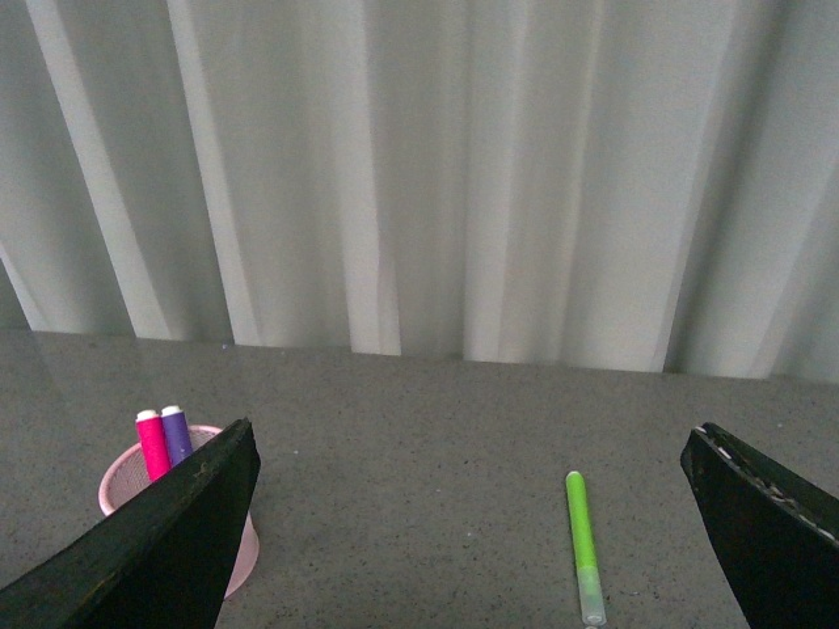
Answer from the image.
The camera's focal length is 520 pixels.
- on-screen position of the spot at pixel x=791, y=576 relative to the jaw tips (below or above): below
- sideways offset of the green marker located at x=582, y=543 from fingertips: right 11.7 centimetres
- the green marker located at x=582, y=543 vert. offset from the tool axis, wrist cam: down 27.9 centimetres
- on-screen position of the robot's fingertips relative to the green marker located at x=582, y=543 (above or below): above
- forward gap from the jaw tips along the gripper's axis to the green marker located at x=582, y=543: 18.5 centimetres
